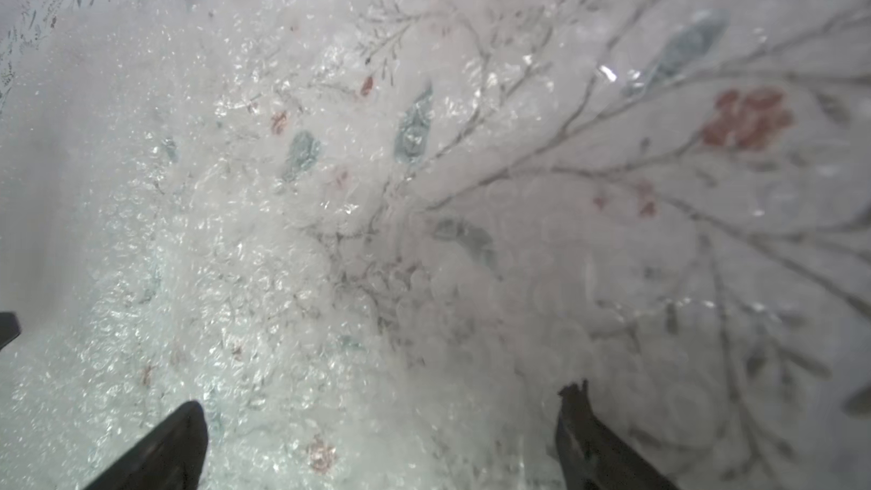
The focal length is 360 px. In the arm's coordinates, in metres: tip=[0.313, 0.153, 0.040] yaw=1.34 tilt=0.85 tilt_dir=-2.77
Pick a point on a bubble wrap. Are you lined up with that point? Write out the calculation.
Bubble wrap: pixel (296, 219)
Spot straight below the gripper: (433, 400)
Error right in the picture ~ -0.066 m
Error up in the picture ~ 0.064 m
Picture right, in the arm's axes = (cos(yaw), sin(yaw)) = (cos(1.34), sin(1.34)) = (0.229, 0.973)
Picture up, in the arm's axes = (-sin(yaw), cos(yaw)) = (-0.973, 0.229)
Move = error right * picture right + error up * picture up = -0.066 * (0.229, 0.973) + 0.064 * (-0.973, 0.229) = (-0.077, -0.050) m
Target = tip + move = (0.313, 0.153) + (-0.077, -0.050) = (0.236, 0.103) m
Length of the move = sqrt((-0.077)**2 + (-0.050)**2) = 0.092 m
Lined up (within 0.02 m)? 0.092 >= 0.02, so no
